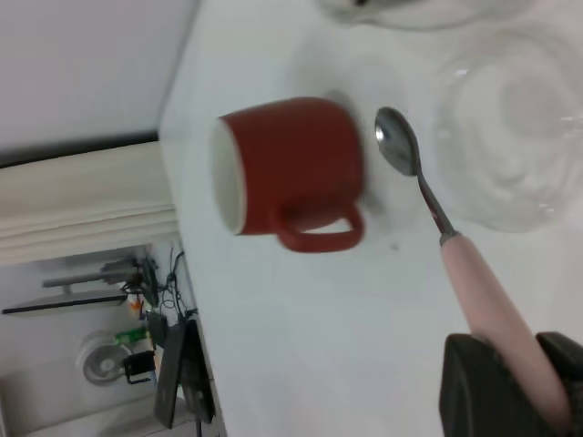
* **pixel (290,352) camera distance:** 59cm
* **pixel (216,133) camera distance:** 38cm
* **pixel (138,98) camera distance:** 88cm
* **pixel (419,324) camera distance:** 35cm
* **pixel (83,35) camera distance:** 68cm
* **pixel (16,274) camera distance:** 205cm
